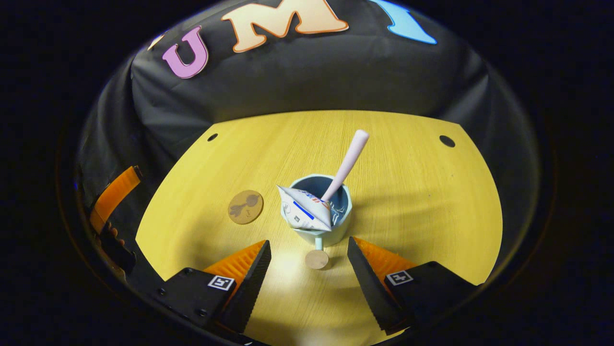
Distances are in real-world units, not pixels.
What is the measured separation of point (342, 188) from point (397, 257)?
0.096 meters

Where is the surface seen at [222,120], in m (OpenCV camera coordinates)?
(-0.406, -0.309, 0.614)

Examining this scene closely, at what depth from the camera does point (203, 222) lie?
0.916 ft

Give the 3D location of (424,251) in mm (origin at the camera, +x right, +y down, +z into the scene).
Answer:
(172, 124, 151)

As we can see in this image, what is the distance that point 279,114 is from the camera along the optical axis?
0.557 m

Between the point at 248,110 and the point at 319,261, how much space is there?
64.8cm

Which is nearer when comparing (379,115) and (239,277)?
(239,277)

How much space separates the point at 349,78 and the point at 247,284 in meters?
0.557

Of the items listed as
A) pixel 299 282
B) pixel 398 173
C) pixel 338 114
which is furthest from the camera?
pixel 338 114

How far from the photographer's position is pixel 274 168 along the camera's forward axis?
34.2 cm

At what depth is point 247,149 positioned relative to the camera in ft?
1.404

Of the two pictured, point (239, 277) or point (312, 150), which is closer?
point (239, 277)

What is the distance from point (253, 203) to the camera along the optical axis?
284 mm

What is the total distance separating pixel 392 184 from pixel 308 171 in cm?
16.7

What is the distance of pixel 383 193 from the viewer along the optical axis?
237 mm

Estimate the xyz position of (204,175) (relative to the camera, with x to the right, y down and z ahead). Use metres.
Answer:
(-0.312, -0.005, 0.394)

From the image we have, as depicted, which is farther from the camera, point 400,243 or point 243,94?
point 243,94

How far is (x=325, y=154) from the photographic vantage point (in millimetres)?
334

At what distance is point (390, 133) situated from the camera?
0.337 m

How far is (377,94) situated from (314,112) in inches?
9.19

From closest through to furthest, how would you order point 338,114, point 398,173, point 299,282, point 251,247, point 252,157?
point 251,247
point 299,282
point 398,173
point 252,157
point 338,114

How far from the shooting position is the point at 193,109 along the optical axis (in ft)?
1.758

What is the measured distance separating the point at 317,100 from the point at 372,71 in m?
0.226
